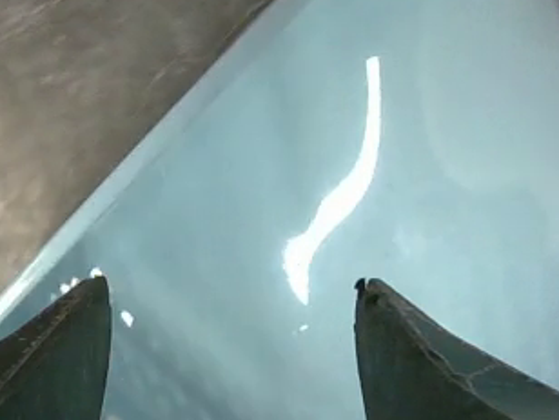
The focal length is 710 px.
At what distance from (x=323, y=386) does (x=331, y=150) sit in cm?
9.7

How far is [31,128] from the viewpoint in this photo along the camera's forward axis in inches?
10.10

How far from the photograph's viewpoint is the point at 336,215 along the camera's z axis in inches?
10.64

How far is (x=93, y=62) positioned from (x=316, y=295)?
12.2 centimetres

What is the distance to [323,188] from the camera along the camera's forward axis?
0.27 m

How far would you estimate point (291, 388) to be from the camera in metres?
0.29

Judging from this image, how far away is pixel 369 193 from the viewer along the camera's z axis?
0.882 ft

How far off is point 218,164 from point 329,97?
4.7 centimetres

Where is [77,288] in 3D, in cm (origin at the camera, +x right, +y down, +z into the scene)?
(-3.9, 1.5, 13.3)

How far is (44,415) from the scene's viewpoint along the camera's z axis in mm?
95

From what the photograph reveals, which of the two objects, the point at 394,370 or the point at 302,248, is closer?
the point at 394,370

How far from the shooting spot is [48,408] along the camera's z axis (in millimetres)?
98

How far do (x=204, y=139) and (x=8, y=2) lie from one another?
0.277 feet

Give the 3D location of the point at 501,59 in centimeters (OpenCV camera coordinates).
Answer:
(8.0, -5.4, 25.9)

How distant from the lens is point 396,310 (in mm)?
123

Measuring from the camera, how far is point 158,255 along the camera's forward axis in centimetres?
27.0

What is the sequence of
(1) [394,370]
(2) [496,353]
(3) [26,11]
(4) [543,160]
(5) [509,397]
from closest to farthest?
1. (5) [509,397]
2. (1) [394,370]
3. (3) [26,11]
4. (4) [543,160]
5. (2) [496,353]

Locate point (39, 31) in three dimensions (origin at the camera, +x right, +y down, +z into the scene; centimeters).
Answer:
(-8.6, -6.4, 24.8)

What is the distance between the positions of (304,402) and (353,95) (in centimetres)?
12.6

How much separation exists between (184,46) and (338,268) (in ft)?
0.33

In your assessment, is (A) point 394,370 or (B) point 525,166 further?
(B) point 525,166

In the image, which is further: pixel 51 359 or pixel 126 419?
pixel 126 419

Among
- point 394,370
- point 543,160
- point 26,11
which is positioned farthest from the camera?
point 543,160
